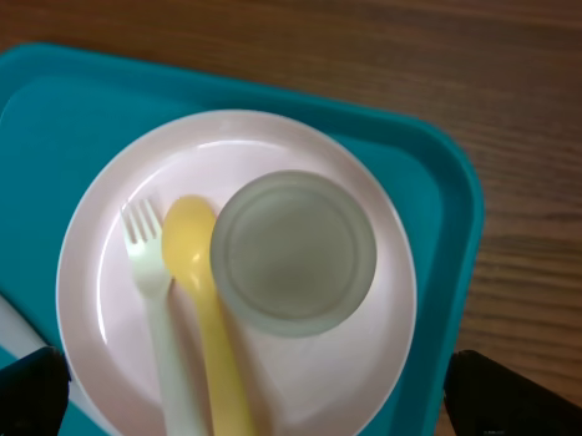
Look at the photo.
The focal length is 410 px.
Q: Tell me whether the tray at pixel (61, 104) is above or below the gripper axis in the wrist view, and how far. Give it in cm.
A: 3.4 up
Q: Estimate the left/right move needed to align the gripper with the tray at pixel (61, 104). Give it in cm.
A: 12.2 to the left
Q: Advance the TCP 50 centimetres along its approach direction: would it remain short of the tray at pixel (61, 104)? Write 1 for yes and 0 for no.
A: 0
